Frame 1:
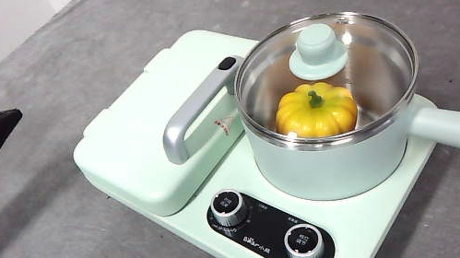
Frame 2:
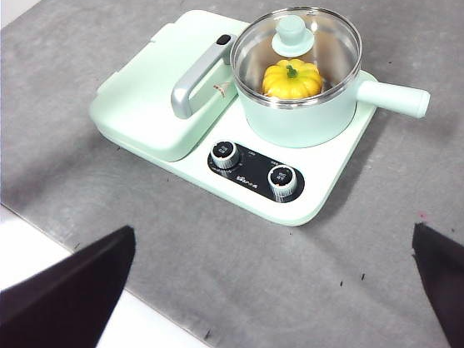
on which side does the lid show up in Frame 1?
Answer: right
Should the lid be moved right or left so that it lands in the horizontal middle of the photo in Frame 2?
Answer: left
